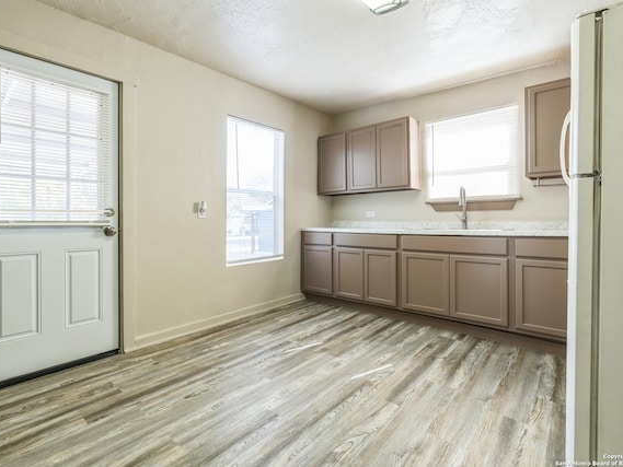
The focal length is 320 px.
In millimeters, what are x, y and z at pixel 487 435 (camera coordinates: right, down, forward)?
(825, 952, 1555)

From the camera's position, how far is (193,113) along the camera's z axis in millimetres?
2898

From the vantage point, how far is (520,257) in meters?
2.69

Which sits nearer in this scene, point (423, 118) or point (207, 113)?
point (207, 113)

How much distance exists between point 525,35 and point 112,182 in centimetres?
337

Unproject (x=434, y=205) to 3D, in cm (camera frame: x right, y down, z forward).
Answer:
(139, -32, 374)

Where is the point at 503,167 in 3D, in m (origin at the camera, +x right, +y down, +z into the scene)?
(1.93, -0.66, 3.34)

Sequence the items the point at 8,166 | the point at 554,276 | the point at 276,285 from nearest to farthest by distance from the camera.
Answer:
the point at 8,166 → the point at 554,276 → the point at 276,285

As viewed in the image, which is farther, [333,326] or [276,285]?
[276,285]

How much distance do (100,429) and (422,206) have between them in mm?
3492

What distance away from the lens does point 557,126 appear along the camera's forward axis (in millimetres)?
2802

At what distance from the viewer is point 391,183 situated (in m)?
3.72

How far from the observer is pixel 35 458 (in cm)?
134

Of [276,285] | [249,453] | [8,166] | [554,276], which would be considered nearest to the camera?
[249,453]

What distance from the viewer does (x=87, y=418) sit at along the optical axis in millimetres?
1623

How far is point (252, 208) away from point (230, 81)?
1.30 m

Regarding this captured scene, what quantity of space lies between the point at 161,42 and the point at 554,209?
3.71m

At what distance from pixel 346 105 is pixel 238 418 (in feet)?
12.1

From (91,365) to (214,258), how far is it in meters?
1.28

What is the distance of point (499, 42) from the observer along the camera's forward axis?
2.66m

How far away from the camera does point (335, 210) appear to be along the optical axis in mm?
4591

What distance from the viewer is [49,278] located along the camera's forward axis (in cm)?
210

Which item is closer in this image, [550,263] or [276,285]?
[550,263]
